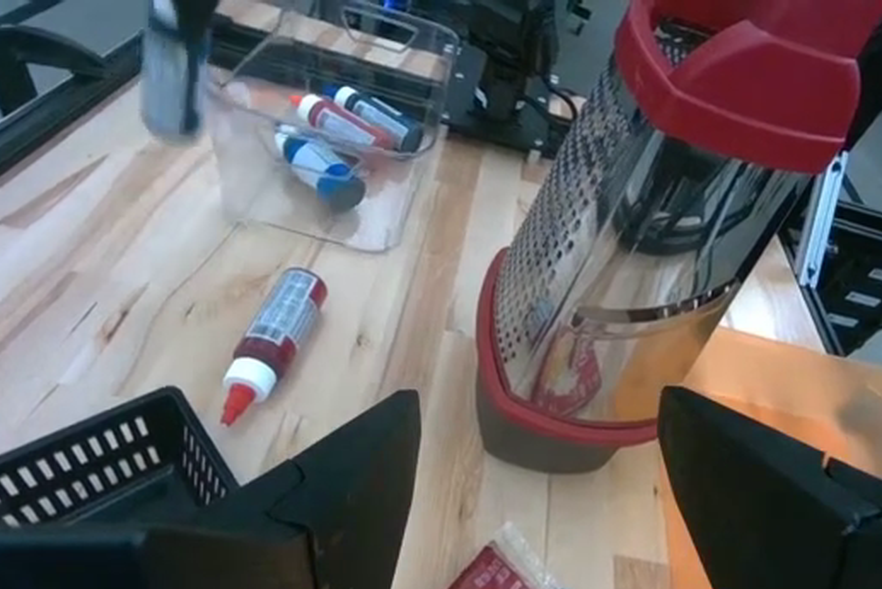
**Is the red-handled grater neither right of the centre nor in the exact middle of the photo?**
no

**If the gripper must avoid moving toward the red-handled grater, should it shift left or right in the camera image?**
left

